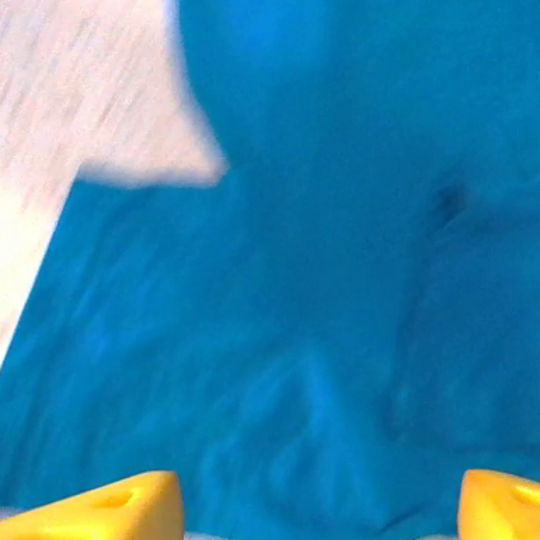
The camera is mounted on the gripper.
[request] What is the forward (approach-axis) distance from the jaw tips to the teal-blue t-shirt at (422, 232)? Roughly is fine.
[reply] 24 centimetres
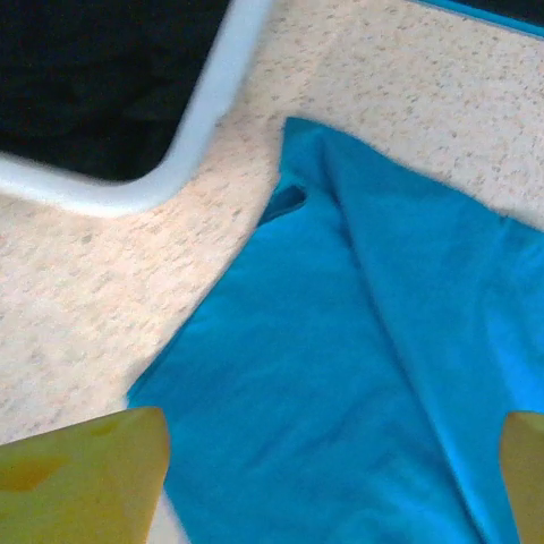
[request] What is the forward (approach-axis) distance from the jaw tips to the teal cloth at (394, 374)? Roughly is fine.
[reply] 16 centimetres
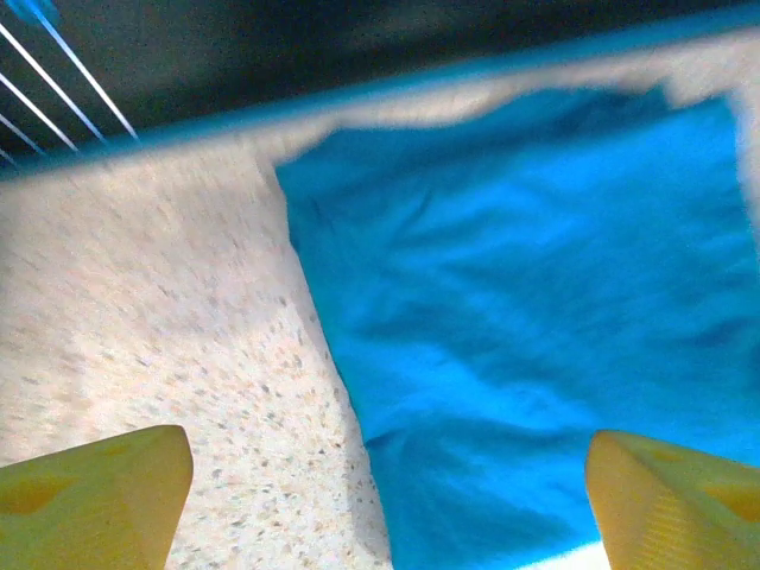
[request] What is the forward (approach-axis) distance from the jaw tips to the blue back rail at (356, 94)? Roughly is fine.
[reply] 25 centimetres
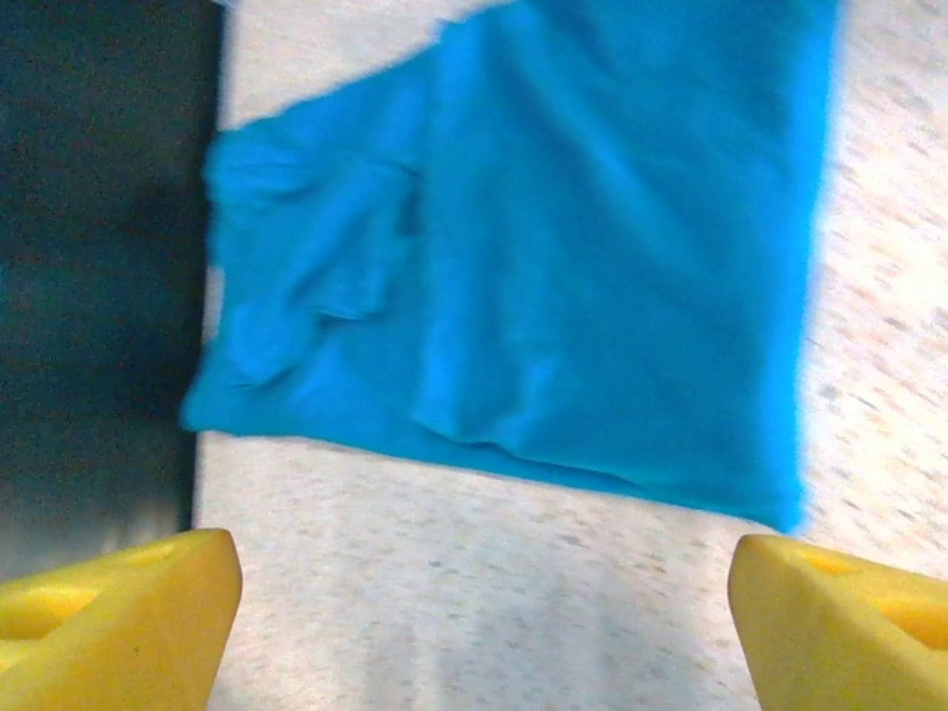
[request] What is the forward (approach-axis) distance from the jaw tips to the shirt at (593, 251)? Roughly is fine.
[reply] 17 centimetres
